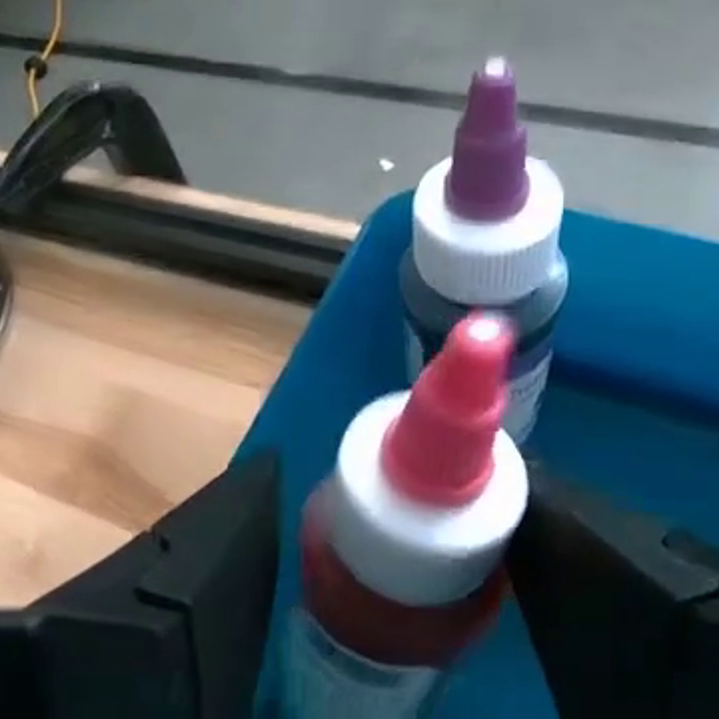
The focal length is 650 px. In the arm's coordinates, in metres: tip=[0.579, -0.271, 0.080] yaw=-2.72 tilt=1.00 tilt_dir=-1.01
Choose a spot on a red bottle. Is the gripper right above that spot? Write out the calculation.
Red bottle: at (428, 500)
Where the gripper would land: (395, 471)
Error right in the picture ≈ 0.006 m
Error up in the picture ≈ -0.016 m
Picture right, in the arm's axes = (cos(yaw), sin(yaw)) = (cos(-2.72), sin(-2.72)) = (-0.912, -0.409)
Picture up, in the arm's axes = (-sin(yaw), cos(yaw)) = (0.409, -0.912)
Move = error right · picture right + error up · picture up = 0.006 · (-0.912, -0.409) + (-0.016) · (0.409, -0.912) = (-0.012, 0.012) m
Goal = tip + move = (0.579, -0.271) + (-0.012, 0.012) = (0.567, -0.259) m
Distance to move = √((-0.012)² + 0.012²) = 0.017 m
Lined up (within 0.02 m)? 0.017 < 0.02, so yes
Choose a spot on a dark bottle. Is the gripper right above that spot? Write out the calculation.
Dark bottle: at (486, 240)
Where the gripper would land: (395, 471)
Error right in the picture ≈ 0.020 m
Error up in the picture ≈ 0.036 m
Picture right, in the arm's axes = (cos(yaw), sin(yaw)) = (cos(-2.72), sin(-2.72)) = (-0.912, -0.409)
Picture up, in the arm's axes = (-sin(yaw), cos(yaw)) = (0.409, -0.912)
Move = error right · picture right + error up · picture up = 0.020 · (-0.912, -0.409) + 0.036 · (0.409, -0.912) = (-0.004, -0.041) m
Goal = tip + move = (0.579, -0.271) + (-0.004, -0.041) = (0.575, -0.312) m
Distance to move = √((-0.004)² + (-0.041)²) = 0.041 m
Lined up (within 0.02 m)? 0.041 ≥ 0.02, so no
